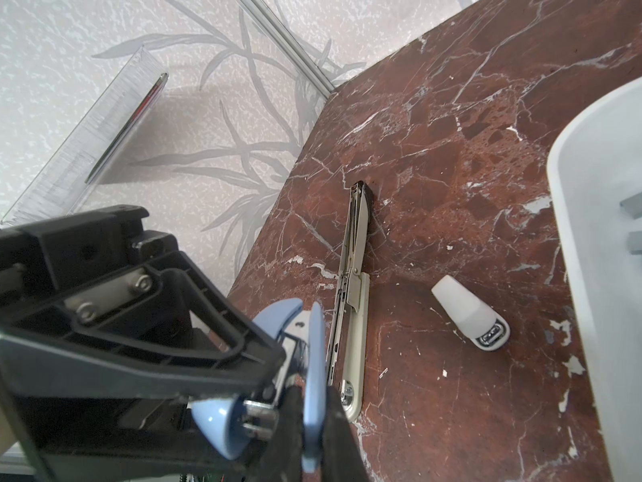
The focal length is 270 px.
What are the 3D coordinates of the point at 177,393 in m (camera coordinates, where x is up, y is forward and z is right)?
(-0.039, 0.073, -0.040)

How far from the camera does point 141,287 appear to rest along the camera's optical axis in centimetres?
10.3

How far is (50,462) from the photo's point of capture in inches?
3.43

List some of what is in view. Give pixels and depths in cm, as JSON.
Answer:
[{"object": "cream stapler", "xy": [353, 300], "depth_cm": 31.8}]

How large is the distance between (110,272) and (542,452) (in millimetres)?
260

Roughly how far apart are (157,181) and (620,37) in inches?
28.57

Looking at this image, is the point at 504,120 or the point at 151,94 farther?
the point at 151,94

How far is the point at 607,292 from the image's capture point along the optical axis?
18.7cm

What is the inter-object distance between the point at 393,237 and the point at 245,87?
1.894 feet

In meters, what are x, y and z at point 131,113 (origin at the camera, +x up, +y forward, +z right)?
(0.216, 0.478, -0.344)

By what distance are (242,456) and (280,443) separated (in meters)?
0.027

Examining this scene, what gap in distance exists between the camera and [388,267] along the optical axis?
1.089ft

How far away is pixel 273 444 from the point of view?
66mm

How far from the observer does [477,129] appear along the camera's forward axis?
332 mm

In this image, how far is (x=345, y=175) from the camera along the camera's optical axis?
0.501 meters

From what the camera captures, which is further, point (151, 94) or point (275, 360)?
point (151, 94)

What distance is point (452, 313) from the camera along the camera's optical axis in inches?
8.57
